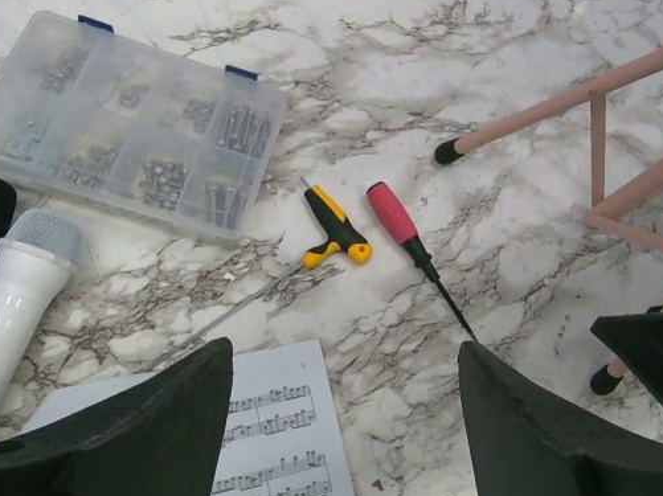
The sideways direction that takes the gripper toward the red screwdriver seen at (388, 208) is right.
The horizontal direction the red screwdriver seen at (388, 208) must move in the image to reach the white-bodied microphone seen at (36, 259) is left.
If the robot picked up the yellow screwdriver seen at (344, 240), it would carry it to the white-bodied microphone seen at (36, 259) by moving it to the left in the frame.
